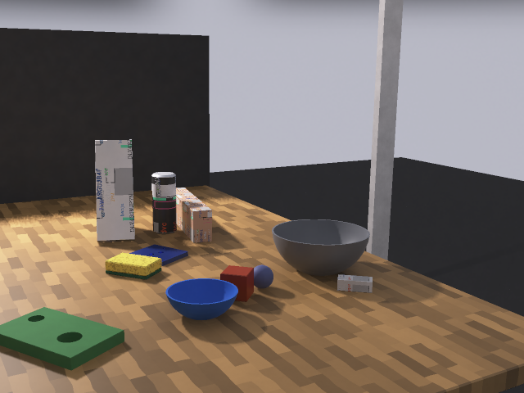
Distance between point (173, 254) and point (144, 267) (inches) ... 5.0
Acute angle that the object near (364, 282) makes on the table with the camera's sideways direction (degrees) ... 10
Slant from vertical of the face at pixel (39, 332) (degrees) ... 90
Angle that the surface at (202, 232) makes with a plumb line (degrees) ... 0
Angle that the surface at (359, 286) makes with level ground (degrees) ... 90
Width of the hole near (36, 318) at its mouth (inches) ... 0.9
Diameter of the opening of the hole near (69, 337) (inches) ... 1.3
